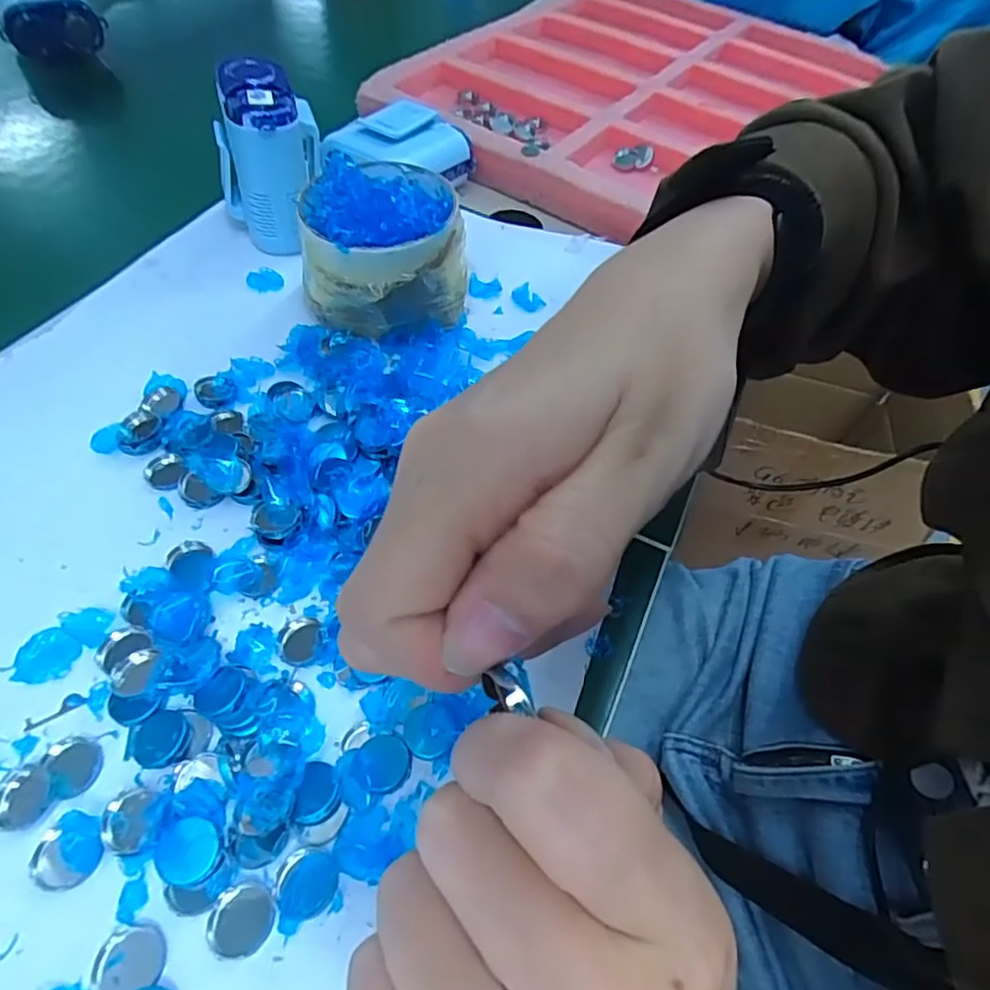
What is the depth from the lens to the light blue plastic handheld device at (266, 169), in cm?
35.6
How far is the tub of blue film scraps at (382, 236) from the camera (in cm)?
32.9
